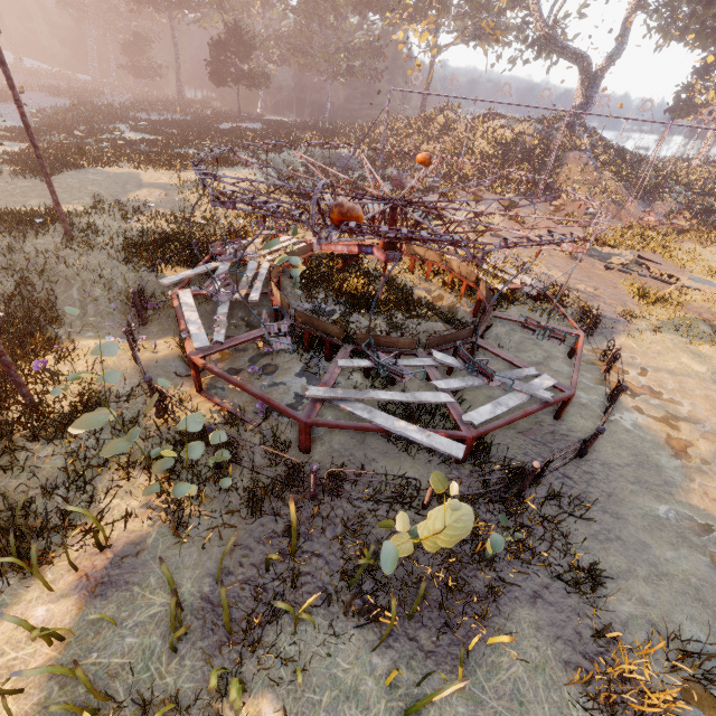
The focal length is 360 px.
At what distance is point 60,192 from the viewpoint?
53.3 feet

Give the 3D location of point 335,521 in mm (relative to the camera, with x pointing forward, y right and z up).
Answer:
(6070, -389, -2779)

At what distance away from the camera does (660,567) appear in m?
6.03

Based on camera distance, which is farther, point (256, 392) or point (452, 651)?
point (256, 392)

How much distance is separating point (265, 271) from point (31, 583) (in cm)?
894

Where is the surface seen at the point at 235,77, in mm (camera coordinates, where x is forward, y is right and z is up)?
(39344, -13463, 30799)

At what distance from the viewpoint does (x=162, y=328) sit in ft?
35.0

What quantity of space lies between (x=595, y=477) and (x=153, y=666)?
8139 mm

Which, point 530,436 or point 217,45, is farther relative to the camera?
point 217,45

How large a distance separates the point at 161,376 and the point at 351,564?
251 inches

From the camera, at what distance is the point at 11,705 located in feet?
13.4

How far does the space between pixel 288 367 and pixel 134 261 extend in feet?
22.0

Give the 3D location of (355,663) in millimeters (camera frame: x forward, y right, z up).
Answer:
(4668, -36, -3990)

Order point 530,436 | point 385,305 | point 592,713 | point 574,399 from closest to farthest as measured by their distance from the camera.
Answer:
point 592,713
point 530,436
point 574,399
point 385,305

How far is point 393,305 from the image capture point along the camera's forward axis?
12.0 m

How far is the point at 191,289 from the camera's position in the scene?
35.8ft

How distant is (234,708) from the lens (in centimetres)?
353

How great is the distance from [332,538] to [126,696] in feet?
9.76

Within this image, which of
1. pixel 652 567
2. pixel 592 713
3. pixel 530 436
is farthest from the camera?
pixel 530 436

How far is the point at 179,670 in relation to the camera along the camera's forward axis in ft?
14.5

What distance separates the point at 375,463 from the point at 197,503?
335 centimetres

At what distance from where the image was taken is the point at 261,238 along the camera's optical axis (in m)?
13.6

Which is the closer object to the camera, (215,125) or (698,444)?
(698,444)
